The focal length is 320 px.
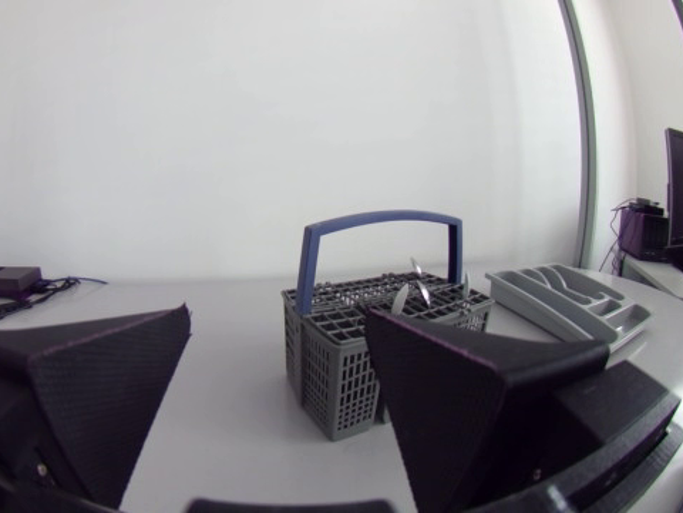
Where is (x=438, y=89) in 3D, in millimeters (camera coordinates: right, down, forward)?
(310, -487, 845)

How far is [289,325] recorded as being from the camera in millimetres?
360

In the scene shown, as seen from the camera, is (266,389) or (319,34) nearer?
(266,389)

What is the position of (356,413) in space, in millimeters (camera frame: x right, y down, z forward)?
(19, 154, 291)

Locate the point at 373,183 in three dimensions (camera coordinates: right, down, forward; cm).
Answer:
(8.9, -19.4, 84.8)

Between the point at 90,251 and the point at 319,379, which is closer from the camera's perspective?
the point at 319,379

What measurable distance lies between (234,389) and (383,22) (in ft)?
3.13

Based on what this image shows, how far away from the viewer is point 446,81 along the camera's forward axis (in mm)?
847

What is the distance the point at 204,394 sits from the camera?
343 mm

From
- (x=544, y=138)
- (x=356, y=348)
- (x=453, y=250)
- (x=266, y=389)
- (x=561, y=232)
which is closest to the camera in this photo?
(x=356, y=348)

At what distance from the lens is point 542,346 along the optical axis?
2.17 inches

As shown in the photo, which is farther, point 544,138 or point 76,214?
point 544,138

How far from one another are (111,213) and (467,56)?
115.6 centimetres

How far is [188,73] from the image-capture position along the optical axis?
0.63 meters

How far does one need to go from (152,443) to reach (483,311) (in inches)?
14.89

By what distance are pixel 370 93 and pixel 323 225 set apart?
63.8 centimetres

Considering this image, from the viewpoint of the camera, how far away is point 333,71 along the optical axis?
2.434 feet

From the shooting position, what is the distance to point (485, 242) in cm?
102.7

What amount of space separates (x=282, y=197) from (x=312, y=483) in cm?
66.2

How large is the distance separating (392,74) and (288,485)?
3.009ft

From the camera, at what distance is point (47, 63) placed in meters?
0.47

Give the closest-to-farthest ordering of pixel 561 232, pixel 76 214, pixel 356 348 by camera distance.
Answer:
pixel 356 348 < pixel 76 214 < pixel 561 232

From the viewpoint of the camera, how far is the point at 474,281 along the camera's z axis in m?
0.81
